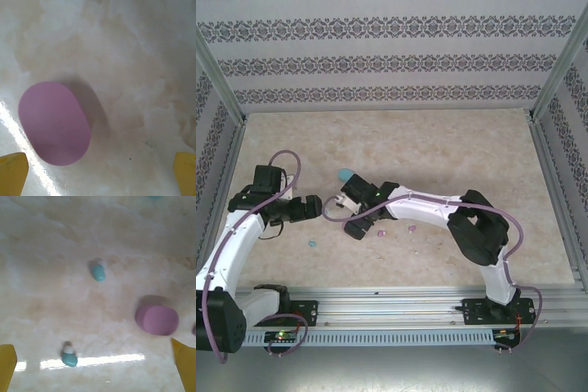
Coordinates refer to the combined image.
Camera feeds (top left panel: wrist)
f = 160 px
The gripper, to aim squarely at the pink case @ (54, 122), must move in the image up.
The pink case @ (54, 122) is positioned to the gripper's left.
